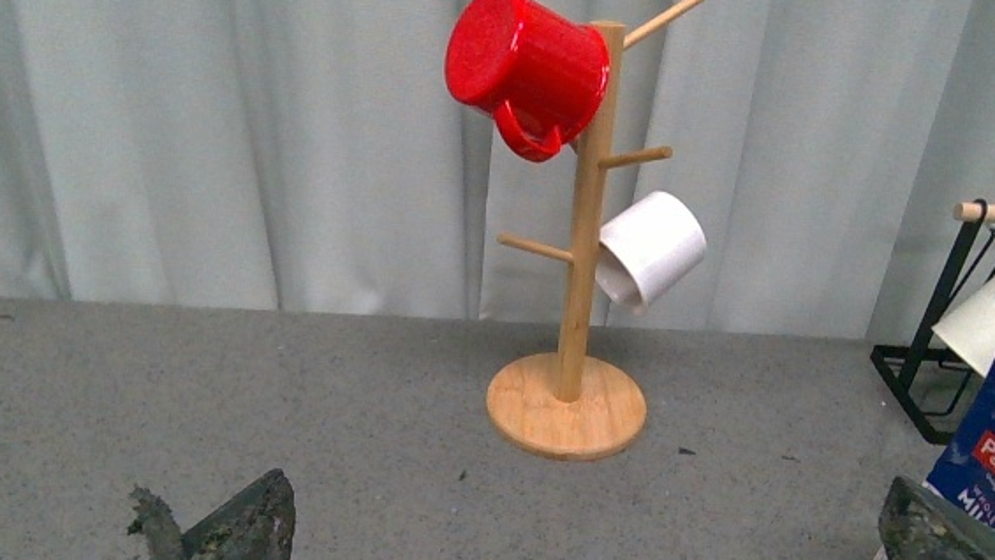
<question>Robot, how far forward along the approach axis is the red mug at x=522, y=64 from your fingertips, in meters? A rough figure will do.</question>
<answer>0.32 m</answer>
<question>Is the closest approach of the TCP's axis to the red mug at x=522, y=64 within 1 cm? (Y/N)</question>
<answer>N</answer>
